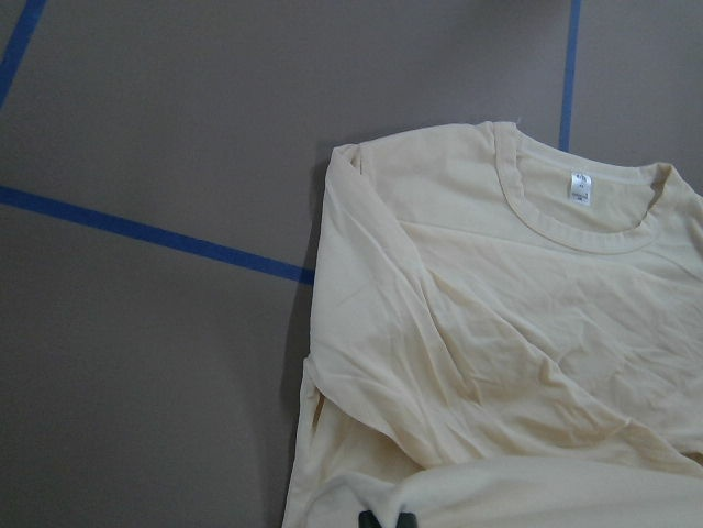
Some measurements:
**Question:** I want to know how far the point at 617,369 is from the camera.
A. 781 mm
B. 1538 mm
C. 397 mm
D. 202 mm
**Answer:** C.

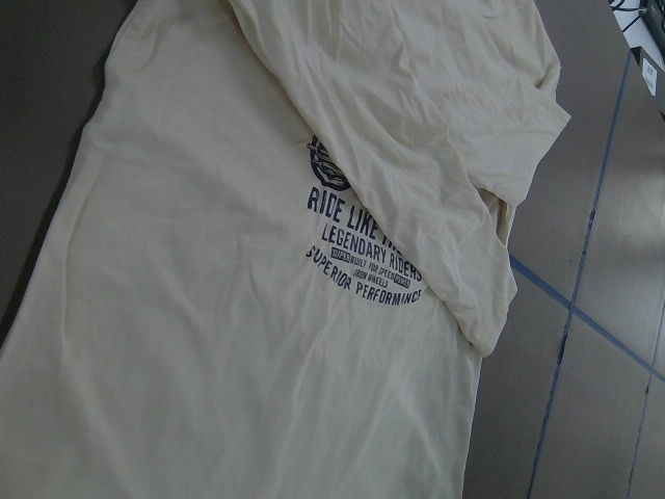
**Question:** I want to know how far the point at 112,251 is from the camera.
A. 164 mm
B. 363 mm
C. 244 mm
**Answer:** C.

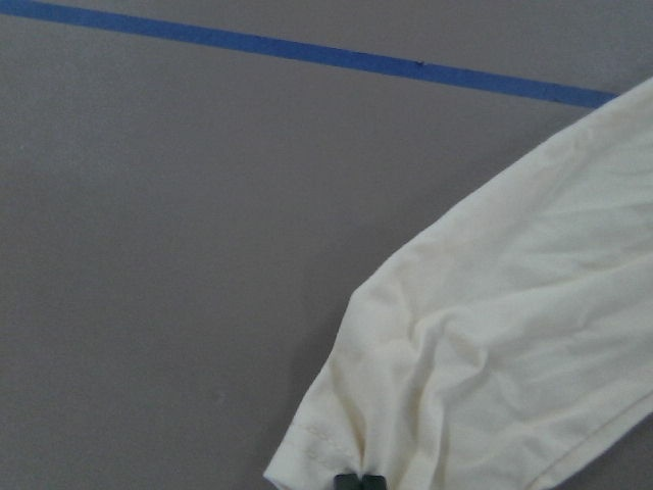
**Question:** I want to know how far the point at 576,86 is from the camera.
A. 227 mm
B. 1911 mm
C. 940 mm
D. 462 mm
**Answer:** A.

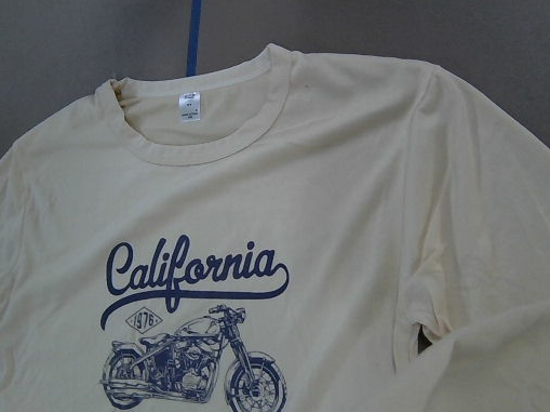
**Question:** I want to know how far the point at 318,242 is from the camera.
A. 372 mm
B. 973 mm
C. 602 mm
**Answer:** A.

